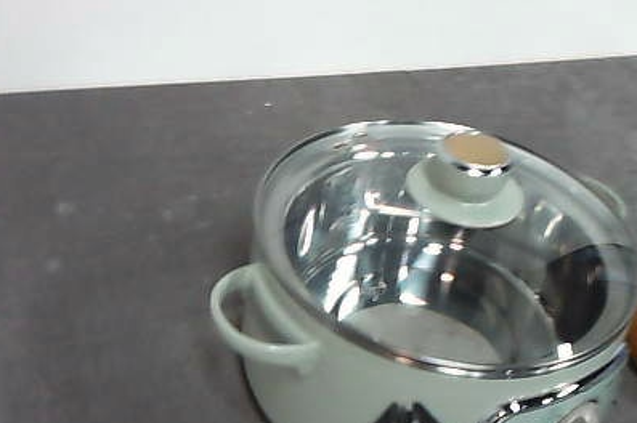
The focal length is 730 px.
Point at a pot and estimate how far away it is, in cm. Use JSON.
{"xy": [426, 303], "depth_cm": 57.7}
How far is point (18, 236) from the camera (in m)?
0.578
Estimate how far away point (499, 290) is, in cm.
54.9
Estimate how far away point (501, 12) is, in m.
0.938
